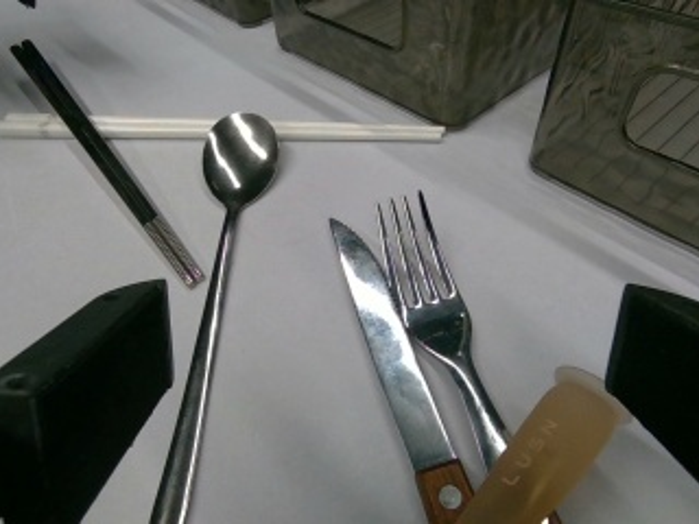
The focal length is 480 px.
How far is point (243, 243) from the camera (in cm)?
19.9
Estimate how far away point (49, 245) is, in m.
0.208
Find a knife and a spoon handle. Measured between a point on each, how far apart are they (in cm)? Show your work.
Knife: at (444, 490), depth ~ 12.6 cm
Spoon handle: at (171, 503), depth ~ 13.4 cm
Difference in the image plane ~ 7.6 cm
Depth difference = 13.4 - 12.6 = 0.8 cm
Straight-line distance = sqrt(difference in the image plane**2 + depth difference**2) = sqrt(7.6**2 + 0.8**2) = 7.6 cm
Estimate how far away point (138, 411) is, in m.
0.078
